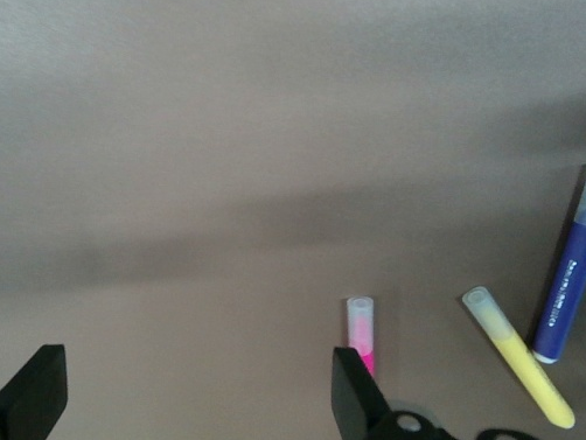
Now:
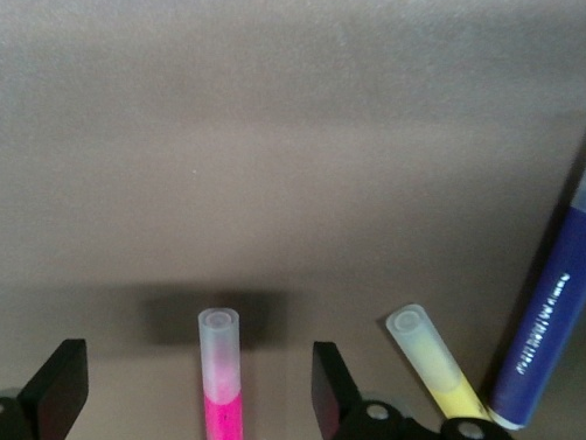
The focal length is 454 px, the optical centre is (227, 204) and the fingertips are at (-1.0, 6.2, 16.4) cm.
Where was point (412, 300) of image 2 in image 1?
[478, 283]
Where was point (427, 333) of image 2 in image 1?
[490, 303]
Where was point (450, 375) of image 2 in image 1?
[505, 329]
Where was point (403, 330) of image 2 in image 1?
[474, 302]
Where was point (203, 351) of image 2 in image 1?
[351, 321]
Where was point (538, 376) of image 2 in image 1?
[563, 327]
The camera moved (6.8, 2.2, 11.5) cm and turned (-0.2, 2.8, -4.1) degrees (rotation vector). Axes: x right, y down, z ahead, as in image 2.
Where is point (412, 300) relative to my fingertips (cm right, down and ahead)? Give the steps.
Match in image 1: (478, 283)
Lens distortion: small
With the camera's turn undone = (478, 283) rotated by (0.2, -2.8, 4.1) degrees = (444, 296)
Parallax in x = 444 − 412 = 32 px
Pixels from centre = 444 − 227 = 217 px
Depth = (focal length × move right − pixels from centre × move ahead) / parallax = (454 × 6.8 − 217 × 11.5) / 32 = (3087.2 − 2495.5) / 32 = 591.7 / 32 = 18.5 cm
Right of the camera = (x − centre x) × depth / focal length = (412 − 227) × 18.5 / 454 = 7.5 cm
Down from the camera = (y − centre y) × depth / focal length = (300 − 204) × 18.5 / 454 = 3.9 cm
Offset = (right, down, depth) − fingertips = (7.5, 3.9, 18.5) − (-1.0, 6.2, 16.4) = (8.5, -2.3, 2.1) cm
Is that point where the fingertips would close? no
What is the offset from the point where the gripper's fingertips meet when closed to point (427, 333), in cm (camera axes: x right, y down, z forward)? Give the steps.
Match in image 1: (490, 303)
Lens distortion: small, but the point shifts too little to triangulate reliably
Depth by eye ≈ 17.4 cm
Right of the camera = (x − centre x) × depth / focal length = (427 − 227) × 17.4 / 454 = 7.7 cm
Down from the camera = (y − centre y) × depth / focal length = (333 − 204) × 17.4 / 454 = 4.9 cm
Offset = (right, down, depth) − fingertips = (7.7, 4.9, 17.4) − (-1.0, 6.2, 16.4) = (8.7, -1.3, 1.0) cm
Is that point where the fingertips would close? no
